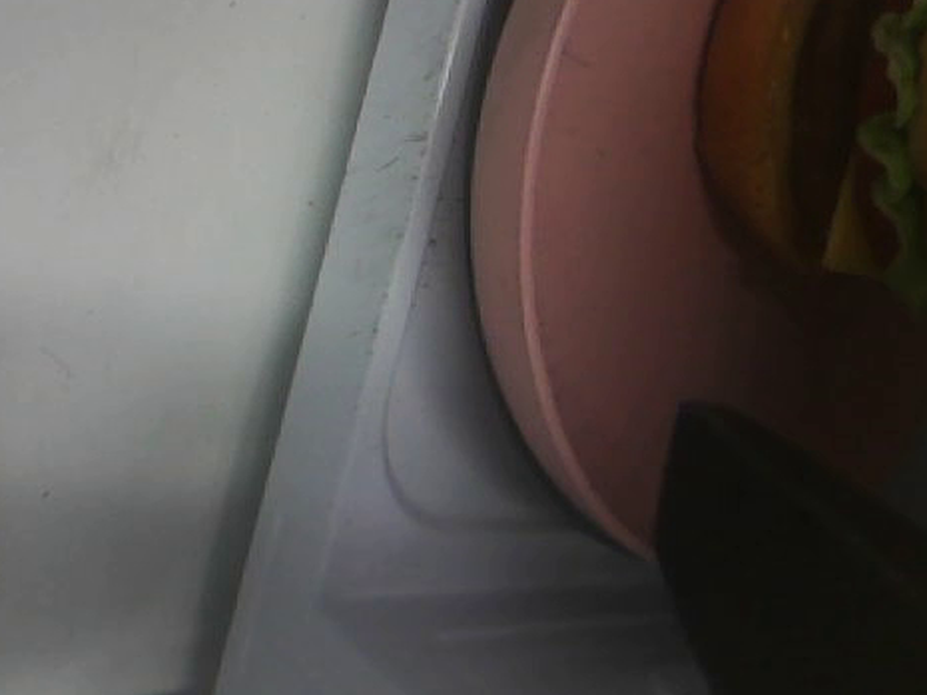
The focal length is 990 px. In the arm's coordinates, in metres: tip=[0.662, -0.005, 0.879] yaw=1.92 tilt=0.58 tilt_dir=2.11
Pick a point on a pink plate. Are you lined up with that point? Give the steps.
Pink plate: pixel (624, 309)
Going straight down, the gripper lands at: (6, 234)
Gap right in the image ≈ 0.159 m
Gap up in the image ≈ -0.034 m
Image right, in the arm's axes = (cos(yaw), sin(yaw)) = (cos(1.92), sin(1.92)) = (-0.342, 0.940)
Image up, in the arm's axes = (-sin(yaw), cos(yaw)) = (-0.940, -0.342)
Move = gap right * image right + gap up * image up = 0.159 * (-0.342, 0.940) + (-0.034) * (-0.940, -0.342) = (-0.022, 0.161) m
Target = tip + move = (0.662, -0.005) + (-0.022, 0.161) = (0.640, 0.156) m
Distance to move = sqrt((-0.022)^2 + 0.161^2) = 0.162 m
Lined up (within 0.02 m)? 0.162 >= 0.02, so no
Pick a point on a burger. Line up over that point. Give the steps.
Burger: pixel (832, 74)
Going straight down, the gripper lands at: (6, 234)
Gap right in the image ≈ 0.203 m
Gap up in the image ≈ 0.031 m
Image right, in the arm's axes = (cos(yaw), sin(yaw)) = (cos(1.92), sin(1.92)) = (-0.342, 0.940)
Image up, in the arm's axes = (-sin(yaw), cos(yaw)) = (-0.940, -0.342)
Move = gap right * image right + gap up * image up = 0.203 * (-0.342, 0.940) + 0.031 * (-0.940, -0.342) = (-0.099, 0.180) m
Target = tip + move = (0.662, -0.005) + (-0.099, 0.180) = (0.563, 0.175) m
Distance to move = sqrt((-0.099)^2 + 0.180^2) = 0.205 m
Already lined up (within 0.02 m)? 0.205 >= 0.02, so no
